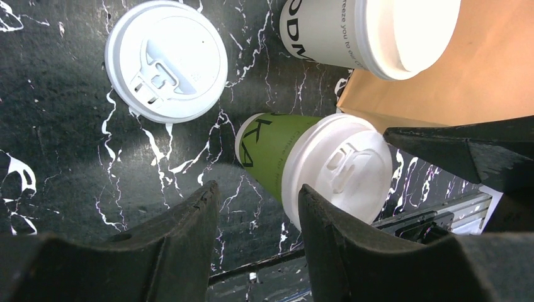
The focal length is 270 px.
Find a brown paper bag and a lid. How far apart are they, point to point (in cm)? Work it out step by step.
Brown paper bag: at (473, 89), depth ≈ 20.9 cm
Lid: at (165, 51), depth ≈ 19.3 cm
Difference in the image plane ≈ 23.4 cm
Depth difference = 20.9 - 19.3 = 1.6 cm
Distance = √(difference in the image plane² + depth difference²) = √(23.4² + 1.6²) = 23.5 cm
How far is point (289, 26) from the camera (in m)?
0.235
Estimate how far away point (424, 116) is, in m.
0.231
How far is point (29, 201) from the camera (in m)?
0.189
